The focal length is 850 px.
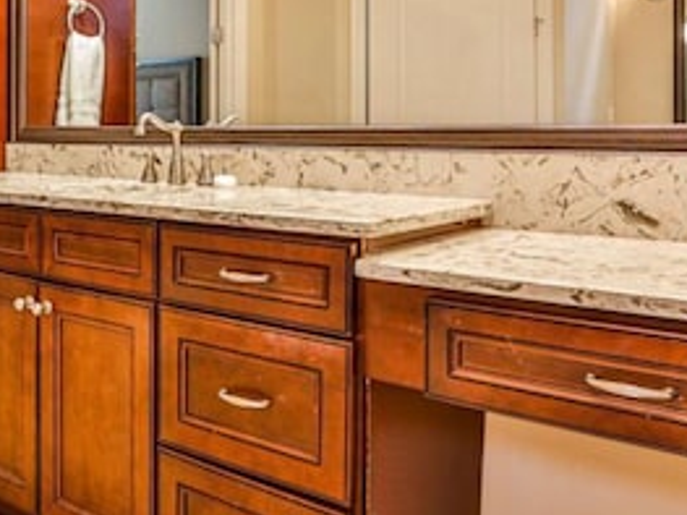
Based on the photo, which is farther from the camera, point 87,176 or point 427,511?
point 87,176

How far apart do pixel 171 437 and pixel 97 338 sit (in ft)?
0.88

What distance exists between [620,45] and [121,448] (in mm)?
1284

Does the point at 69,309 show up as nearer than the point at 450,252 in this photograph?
No

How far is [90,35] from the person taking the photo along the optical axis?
2.56 m

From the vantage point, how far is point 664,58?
1711 mm

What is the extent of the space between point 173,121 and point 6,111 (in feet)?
2.41

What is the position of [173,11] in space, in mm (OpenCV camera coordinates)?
(-487, -708, 2340)

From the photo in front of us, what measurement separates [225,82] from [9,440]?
1.08 m

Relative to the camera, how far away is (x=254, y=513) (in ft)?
5.28

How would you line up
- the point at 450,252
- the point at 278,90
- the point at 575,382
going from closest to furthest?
the point at 575,382 < the point at 450,252 < the point at 278,90

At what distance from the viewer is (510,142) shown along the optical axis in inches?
73.2

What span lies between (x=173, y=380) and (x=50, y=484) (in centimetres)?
49

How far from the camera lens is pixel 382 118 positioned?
202cm

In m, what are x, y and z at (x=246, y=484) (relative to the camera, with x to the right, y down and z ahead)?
(-0.19, 0.41, 1.61)

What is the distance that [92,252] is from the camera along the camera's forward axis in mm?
1770

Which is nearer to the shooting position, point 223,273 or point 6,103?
point 223,273

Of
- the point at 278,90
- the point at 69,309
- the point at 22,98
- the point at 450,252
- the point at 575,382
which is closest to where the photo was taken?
the point at 575,382

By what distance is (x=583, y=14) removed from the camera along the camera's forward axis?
69.6 inches

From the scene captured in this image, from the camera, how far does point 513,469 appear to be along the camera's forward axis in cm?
192

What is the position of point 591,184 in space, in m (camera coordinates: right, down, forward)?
(0.47, -0.15, 1.78)

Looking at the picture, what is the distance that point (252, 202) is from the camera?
1.75m

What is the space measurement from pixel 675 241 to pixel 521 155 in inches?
13.0
